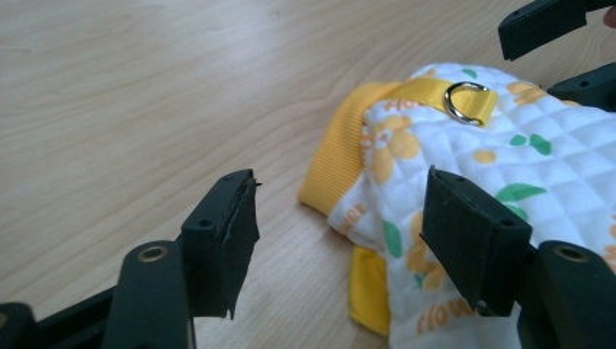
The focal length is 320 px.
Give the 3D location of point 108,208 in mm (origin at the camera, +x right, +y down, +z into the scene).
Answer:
(-103, 18, 162)

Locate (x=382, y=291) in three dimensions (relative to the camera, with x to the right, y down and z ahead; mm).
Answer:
(35, 54, 143)

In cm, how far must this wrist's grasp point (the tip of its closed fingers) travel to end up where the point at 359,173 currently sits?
3.9

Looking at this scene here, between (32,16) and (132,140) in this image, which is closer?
(132,140)

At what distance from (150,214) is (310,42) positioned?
17.2 cm

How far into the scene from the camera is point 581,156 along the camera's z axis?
0.10m

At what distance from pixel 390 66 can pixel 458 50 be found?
2.67 inches

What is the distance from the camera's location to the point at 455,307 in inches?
3.16

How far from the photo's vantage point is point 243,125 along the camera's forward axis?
19.8cm

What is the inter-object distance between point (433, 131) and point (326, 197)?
0.06 m

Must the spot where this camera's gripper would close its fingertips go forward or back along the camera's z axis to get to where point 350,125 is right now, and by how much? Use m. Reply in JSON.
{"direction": "forward", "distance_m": 0.041}

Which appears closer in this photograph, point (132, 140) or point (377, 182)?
point (377, 182)

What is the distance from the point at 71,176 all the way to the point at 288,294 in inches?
5.24

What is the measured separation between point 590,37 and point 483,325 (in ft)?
1.13

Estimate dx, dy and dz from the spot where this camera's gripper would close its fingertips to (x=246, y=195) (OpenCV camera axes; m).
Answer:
(-0.028, -0.001, -0.023)

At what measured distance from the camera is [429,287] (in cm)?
8.6

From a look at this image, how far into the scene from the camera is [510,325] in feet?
0.24

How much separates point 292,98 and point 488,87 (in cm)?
11.9

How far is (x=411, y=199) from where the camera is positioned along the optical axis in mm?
114

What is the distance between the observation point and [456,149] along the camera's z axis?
0.380 feet

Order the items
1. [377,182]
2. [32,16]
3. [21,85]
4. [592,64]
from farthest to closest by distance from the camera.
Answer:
1. [592,64]
2. [32,16]
3. [21,85]
4. [377,182]

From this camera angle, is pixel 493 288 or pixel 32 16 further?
pixel 32 16

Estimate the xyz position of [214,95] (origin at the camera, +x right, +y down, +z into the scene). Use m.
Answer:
(-0.061, -0.052, 0.209)

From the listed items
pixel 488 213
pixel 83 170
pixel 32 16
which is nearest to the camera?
pixel 488 213

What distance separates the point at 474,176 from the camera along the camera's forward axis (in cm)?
10.6

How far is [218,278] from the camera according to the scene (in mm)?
71

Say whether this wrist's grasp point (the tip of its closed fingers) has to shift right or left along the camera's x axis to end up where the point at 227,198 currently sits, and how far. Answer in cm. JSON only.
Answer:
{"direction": "left", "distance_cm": 3.1}
